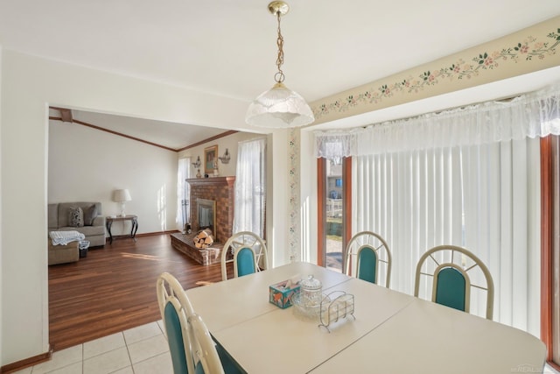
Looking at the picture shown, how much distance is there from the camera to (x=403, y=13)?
1456 millimetres

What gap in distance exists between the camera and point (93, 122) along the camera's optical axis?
19.6 feet

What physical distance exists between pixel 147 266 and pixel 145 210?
3119 mm

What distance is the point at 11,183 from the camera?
190cm

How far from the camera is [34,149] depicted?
1976mm

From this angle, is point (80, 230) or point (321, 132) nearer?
point (321, 132)

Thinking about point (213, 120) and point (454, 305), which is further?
point (213, 120)

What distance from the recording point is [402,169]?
8.81 ft

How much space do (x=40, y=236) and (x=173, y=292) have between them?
5.69ft

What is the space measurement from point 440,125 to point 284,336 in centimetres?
225

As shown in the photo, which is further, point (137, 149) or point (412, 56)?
point (137, 149)

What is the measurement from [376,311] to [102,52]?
258 centimetres

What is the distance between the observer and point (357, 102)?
2.60m

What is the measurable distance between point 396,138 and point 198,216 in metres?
4.90

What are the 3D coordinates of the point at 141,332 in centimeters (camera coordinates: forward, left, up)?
(248, 134, -140)

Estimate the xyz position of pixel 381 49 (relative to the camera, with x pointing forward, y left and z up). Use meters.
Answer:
(1.86, -0.73, 0.99)

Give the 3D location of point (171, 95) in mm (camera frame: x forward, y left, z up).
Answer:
(2574, 1084, 921)

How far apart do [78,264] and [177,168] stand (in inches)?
148

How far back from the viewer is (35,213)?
1.98 meters

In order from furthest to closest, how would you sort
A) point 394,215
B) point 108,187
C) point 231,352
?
1. point 108,187
2. point 394,215
3. point 231,352

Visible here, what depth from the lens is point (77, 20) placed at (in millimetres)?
1552

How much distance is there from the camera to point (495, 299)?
2.11 m

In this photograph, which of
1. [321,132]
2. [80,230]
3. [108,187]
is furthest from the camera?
[108,187]
